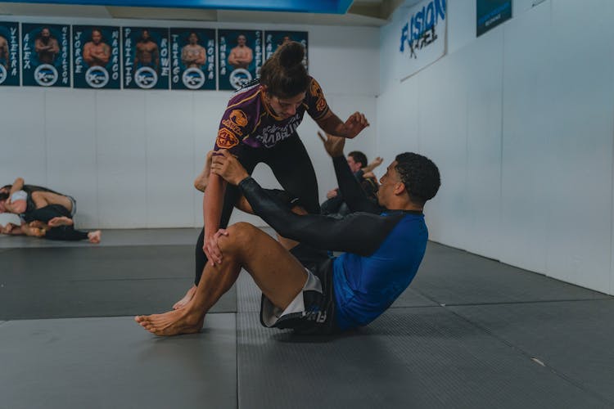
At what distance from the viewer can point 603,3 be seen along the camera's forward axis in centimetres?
309

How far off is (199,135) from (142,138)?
37.1 inches

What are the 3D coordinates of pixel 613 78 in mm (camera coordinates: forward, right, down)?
(2994, 1986, -814)

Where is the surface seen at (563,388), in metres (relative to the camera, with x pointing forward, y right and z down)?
(1.60, 0.89, 0.64)

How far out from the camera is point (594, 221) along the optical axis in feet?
10.4

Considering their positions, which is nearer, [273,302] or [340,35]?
[273,302]

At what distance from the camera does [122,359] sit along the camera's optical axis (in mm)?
1836

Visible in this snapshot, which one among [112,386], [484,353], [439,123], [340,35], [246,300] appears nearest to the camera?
[112,386]

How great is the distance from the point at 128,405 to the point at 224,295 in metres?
1.55

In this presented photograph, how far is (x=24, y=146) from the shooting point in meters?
7.50

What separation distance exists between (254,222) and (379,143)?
2.59m

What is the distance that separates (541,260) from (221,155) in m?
2.96

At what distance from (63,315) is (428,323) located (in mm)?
1932

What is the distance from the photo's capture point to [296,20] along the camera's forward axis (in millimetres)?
7766

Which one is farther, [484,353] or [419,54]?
[419,54]

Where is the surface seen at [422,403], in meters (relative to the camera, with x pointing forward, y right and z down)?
(1.47, 0.37, 0.64)

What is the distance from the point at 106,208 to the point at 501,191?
620 cm

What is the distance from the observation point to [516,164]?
13.3 ft

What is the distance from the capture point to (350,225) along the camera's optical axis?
5.86ft

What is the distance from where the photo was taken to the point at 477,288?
3223mm

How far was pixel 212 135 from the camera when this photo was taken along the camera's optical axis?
789 cm

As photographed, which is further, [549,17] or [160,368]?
[549,17]

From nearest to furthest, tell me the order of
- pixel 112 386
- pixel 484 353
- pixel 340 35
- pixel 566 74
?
pixel 112 386 → pixel 484 353 → pixel 566 74 → pixel 340 35
